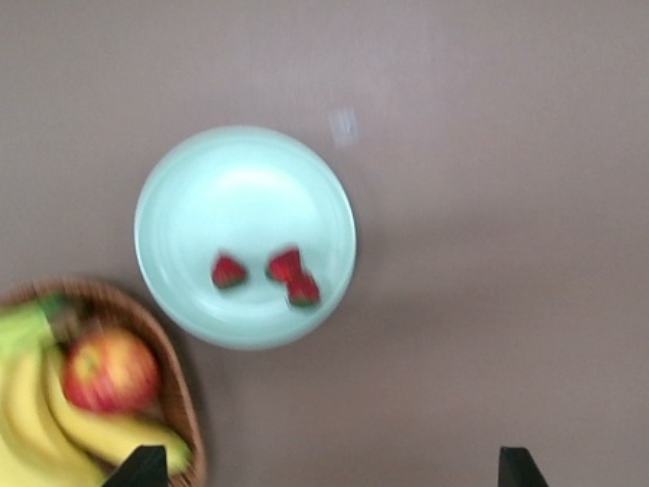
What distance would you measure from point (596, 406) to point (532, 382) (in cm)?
7.6

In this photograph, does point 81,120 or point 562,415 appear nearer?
point 81,120

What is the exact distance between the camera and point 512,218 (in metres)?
0.530

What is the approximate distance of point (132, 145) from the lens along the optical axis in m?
0.529

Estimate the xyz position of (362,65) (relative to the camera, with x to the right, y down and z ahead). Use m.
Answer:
(0.035, -0.162, 0.511)

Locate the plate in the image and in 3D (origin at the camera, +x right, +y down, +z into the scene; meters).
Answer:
[229,190], at (-0.087, -0.049, 0.528)

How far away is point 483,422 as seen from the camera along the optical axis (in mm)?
565

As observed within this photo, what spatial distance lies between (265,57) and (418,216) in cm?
20.3

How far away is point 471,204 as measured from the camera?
0.529 m

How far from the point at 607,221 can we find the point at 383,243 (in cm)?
22.2

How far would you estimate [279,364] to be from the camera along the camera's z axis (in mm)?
560

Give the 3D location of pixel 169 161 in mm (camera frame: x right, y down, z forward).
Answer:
(-136, -73, 509)

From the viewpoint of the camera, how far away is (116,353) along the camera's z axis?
49.7 cm

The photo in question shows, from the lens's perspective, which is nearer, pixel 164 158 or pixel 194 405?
pixel 164 158

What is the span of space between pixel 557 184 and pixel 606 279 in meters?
0.111

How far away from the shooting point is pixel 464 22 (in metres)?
0.503

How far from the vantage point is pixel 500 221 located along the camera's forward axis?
53.1 cm
